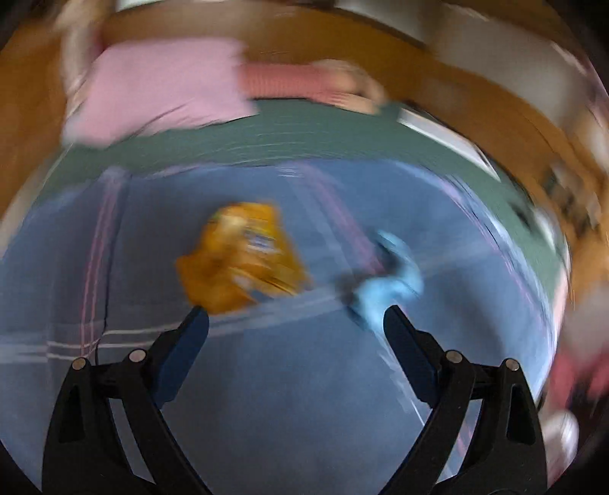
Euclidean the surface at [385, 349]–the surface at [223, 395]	0.147 m
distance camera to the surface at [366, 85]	0.779 m
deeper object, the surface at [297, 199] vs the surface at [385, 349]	The surface at [297, 199]
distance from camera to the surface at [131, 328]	0.162 m
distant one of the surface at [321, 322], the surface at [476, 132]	The surface at [476, 132]
